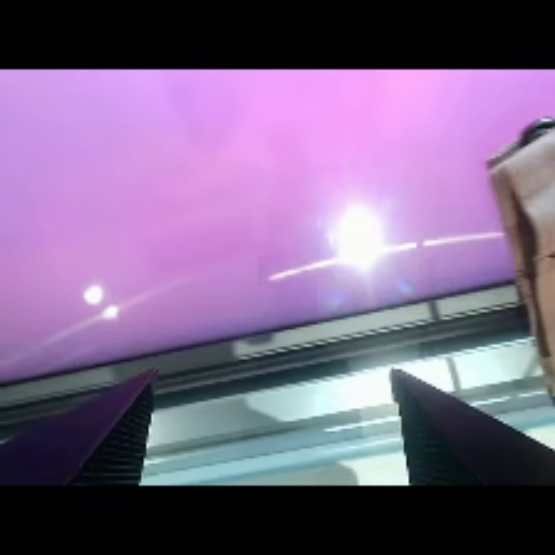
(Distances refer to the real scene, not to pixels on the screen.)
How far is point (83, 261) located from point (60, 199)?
31mm

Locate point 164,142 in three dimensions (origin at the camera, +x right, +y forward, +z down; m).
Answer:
(-0.038, 0.241, -0.059)

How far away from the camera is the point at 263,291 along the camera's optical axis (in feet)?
0.909

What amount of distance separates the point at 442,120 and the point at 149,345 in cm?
17.0

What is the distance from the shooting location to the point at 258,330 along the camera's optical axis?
290 mm

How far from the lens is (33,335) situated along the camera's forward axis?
0.971ft

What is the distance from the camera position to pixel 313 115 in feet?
0.765

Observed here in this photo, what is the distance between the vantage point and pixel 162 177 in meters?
0.249

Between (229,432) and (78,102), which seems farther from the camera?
(229,432)

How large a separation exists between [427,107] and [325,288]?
0.296 feet

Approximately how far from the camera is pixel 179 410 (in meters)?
0.317

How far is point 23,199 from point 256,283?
108 millimetres

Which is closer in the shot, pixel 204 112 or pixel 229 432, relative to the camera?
pixel 204 112

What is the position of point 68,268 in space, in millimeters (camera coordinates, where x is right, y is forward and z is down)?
(-88, 274, -8)

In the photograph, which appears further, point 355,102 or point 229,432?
point 229,432

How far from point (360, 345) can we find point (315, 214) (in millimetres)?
74

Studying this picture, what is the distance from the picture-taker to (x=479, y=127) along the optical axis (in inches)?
9.20

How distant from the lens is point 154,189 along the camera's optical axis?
25.2cm

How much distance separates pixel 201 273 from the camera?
27.4 centimetres

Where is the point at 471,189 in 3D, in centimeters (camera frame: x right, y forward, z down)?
(8.9, 24.8, -4.1)

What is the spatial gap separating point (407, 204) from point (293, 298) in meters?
0.067
